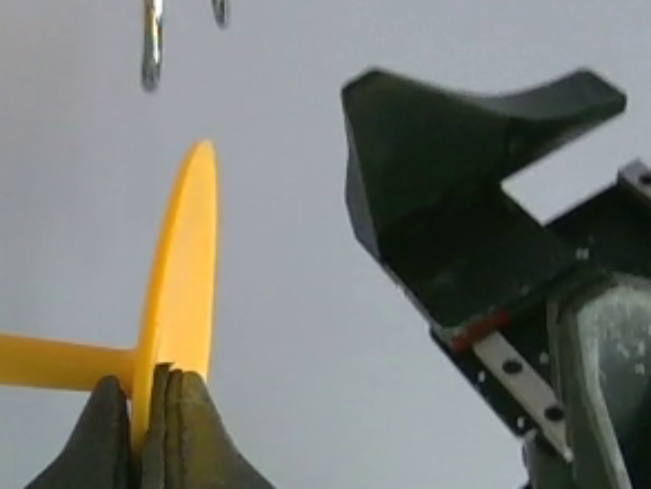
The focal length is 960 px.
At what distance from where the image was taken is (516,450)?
2.679 ft

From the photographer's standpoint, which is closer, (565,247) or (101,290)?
(565,247)

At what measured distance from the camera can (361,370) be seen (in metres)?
0.79

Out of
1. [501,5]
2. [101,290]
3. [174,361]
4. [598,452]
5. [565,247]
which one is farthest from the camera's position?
[101,290]

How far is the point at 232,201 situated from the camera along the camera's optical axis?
72.4cm

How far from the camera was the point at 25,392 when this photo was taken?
807 millimetres

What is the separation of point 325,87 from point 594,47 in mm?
176

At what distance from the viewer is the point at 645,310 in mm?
230

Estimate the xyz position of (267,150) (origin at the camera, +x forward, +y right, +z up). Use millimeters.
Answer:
(707, -45, 69)

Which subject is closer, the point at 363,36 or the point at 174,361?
the point at 174,361

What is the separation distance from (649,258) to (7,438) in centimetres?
64.8

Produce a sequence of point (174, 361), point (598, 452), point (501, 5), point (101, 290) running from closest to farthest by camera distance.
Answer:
1. point (174, 361)
2. point (598, 452)
3. point (501, 5)
4. point (101, 290)

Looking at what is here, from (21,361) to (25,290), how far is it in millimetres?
644

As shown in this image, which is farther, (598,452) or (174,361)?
(598,452)

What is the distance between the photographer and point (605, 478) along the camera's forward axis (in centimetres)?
25.1

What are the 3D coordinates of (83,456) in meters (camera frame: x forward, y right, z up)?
(0.103, -0.027, -0.023)

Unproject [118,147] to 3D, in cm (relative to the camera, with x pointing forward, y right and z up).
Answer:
(70.8, -15.6, 7.3)

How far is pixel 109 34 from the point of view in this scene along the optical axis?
671 millimetres

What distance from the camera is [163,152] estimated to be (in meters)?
0.71

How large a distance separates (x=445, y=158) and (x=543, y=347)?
6.8cm

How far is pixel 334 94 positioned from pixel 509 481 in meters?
0.36

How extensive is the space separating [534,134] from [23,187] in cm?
49.3

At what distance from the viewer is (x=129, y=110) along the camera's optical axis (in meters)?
0.69
